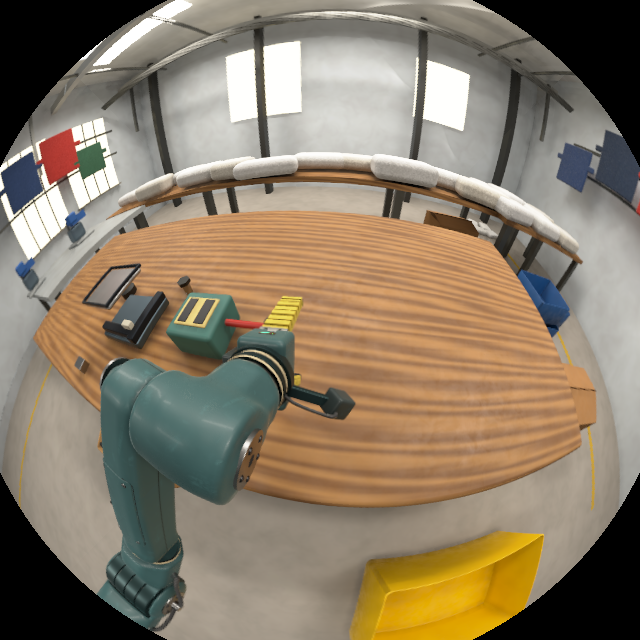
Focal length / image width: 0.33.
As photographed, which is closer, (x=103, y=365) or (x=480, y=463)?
(x=480, y=463)

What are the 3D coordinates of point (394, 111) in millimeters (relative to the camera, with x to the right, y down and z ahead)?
(1307, -3657, 2296)

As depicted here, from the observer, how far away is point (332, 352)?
451 mm

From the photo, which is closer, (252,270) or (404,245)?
(252,270)

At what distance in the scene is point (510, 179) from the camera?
8.261ft

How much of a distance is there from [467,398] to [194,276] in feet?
2.810

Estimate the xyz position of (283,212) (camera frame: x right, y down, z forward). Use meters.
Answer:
(-0.178, -0.523, 0.939)

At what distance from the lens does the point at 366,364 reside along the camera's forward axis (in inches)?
16.96

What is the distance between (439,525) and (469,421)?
97.7 centimetres

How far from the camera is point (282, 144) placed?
10.100ft

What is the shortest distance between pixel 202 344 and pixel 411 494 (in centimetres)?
48.5

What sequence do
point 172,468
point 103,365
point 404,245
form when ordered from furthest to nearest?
1. point 404,245
2. point 103,365
3. point 172,468

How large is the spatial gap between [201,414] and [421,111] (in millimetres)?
4129

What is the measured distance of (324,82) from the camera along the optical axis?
2.021 meters

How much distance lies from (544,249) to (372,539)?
4.806 metres

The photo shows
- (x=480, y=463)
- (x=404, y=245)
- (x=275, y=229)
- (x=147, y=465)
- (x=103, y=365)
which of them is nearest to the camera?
(x=147, y=465)

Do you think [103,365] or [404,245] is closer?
[103,365]

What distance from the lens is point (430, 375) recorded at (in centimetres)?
40.8

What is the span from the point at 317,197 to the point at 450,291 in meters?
3.368

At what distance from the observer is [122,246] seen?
90.9 cm

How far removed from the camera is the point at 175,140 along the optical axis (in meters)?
2.780

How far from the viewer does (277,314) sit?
0.876ft

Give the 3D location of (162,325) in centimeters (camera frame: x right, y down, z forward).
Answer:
(-45.2, 1.6, 49.7)
